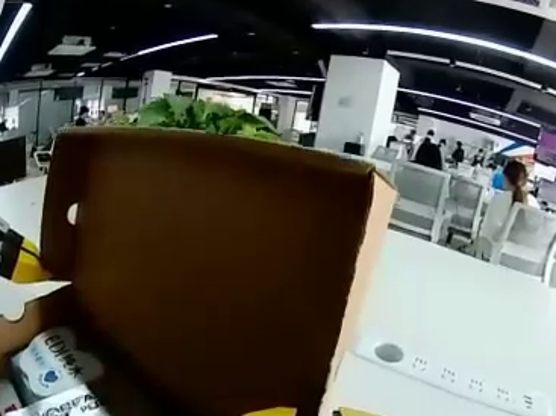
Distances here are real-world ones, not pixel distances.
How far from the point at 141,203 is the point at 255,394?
0.509 ft

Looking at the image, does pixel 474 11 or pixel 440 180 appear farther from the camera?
pixel 474 11

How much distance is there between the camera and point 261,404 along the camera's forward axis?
6.07 inches

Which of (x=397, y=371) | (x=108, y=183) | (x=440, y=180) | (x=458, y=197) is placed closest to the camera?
(x=108, y=183)

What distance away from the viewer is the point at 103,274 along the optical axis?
25.0 centimetres

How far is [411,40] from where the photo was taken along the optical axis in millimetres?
4055

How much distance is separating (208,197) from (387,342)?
33.6 centimetres

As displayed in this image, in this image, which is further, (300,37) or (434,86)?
(434,86)

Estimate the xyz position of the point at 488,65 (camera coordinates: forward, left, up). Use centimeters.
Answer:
(390.8, -317.5, 242.7)

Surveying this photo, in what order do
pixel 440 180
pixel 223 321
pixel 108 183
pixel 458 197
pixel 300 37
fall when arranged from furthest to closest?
1. pixel 300 37
2. pixel 458 197
3. pixel 440 180
4. pixel 108 183
5. pixel 223 321

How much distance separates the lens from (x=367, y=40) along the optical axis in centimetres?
439.6

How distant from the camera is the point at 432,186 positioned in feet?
6.969

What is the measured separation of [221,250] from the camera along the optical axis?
180mm

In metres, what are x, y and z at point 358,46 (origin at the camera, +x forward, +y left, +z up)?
(4.654, -1.209, 2.704)

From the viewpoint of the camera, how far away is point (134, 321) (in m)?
0.220

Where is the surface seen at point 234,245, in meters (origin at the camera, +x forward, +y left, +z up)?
(0.175, 0.024, -0.021)

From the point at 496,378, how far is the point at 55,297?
1.799 ft

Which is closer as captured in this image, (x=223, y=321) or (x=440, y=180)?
(x=223, y=321)

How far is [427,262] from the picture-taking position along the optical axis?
697 millimetres

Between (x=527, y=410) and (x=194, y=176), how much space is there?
44.9 centimetres

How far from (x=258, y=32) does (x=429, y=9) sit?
258.3cm

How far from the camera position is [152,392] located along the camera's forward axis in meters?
0.199

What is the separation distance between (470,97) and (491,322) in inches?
226.93
